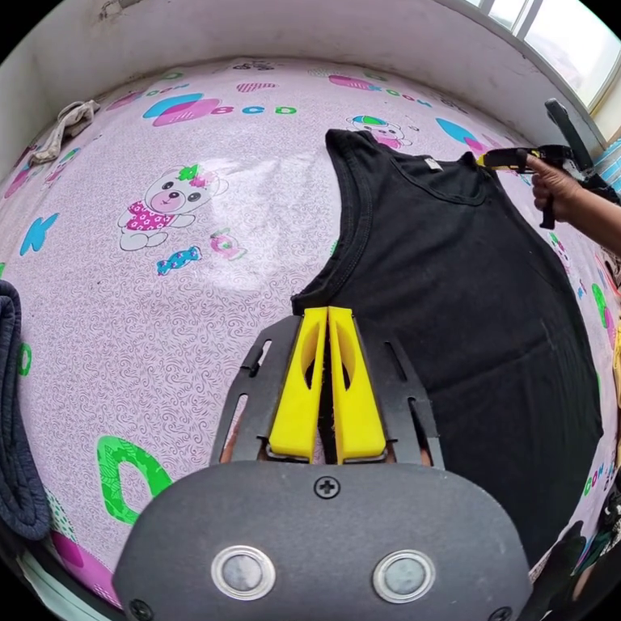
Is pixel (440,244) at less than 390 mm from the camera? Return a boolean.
True
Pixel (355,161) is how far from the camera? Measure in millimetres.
About 316 mm
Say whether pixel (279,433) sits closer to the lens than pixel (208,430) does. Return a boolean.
True
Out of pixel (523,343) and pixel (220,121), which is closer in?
Pixel (523,343)
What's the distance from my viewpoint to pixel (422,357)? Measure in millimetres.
About 219 mm
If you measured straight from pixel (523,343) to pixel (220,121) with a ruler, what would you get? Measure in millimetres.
About 667 mm
